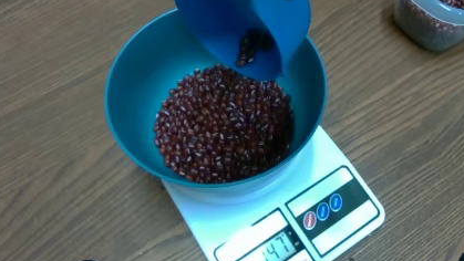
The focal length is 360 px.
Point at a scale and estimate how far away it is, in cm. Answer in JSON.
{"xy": [274, 231], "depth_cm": 30.9}
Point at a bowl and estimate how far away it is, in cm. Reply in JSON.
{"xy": [163, 53], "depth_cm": 31.5}
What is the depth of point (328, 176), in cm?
32.9
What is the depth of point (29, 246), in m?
0.320
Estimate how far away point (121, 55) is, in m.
0.278
